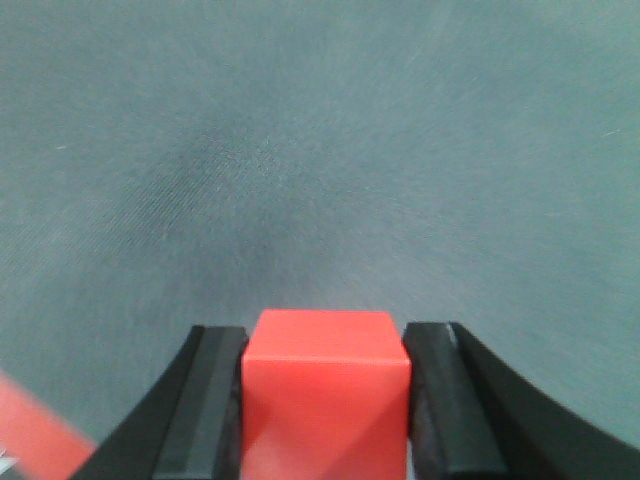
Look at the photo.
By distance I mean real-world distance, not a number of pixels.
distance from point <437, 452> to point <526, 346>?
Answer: 10.8 in
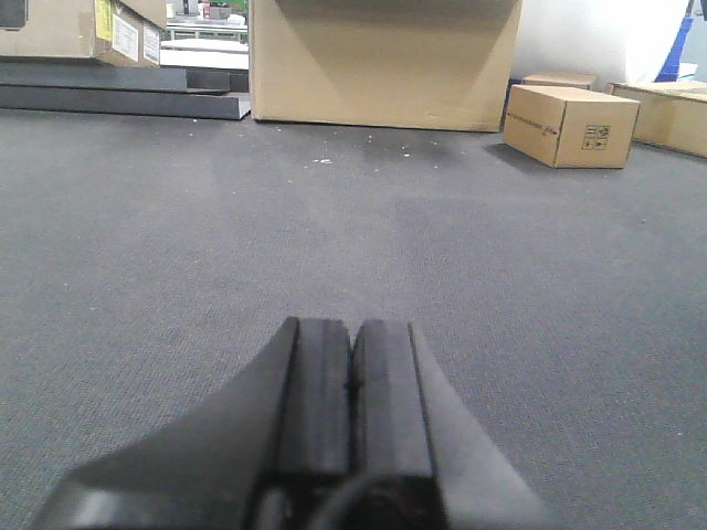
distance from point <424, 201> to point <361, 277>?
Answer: 8.3 in
